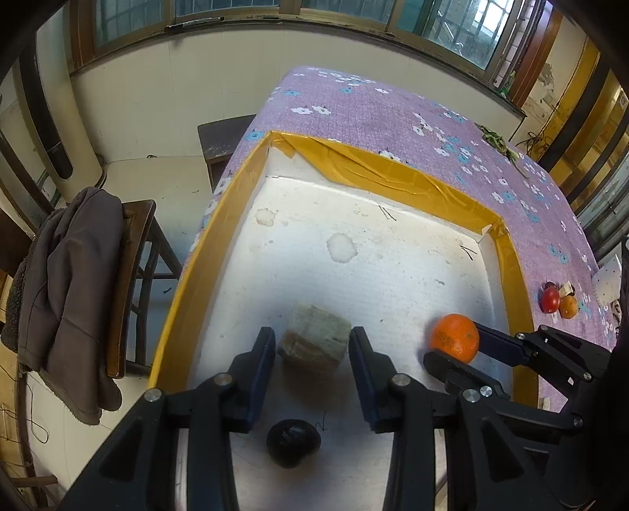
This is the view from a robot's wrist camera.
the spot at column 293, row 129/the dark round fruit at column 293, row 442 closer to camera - The dark round fruit at column 293, row 442
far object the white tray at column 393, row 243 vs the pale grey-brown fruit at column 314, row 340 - The white tray
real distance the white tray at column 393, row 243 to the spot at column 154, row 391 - 17.6 centimetres
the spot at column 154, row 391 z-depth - 6.5 centimetres
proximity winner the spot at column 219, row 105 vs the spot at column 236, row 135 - The spot at column 236, row 135
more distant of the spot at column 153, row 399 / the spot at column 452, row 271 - The spot at column 452, row 271
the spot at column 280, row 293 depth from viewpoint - 14.1 centimetres
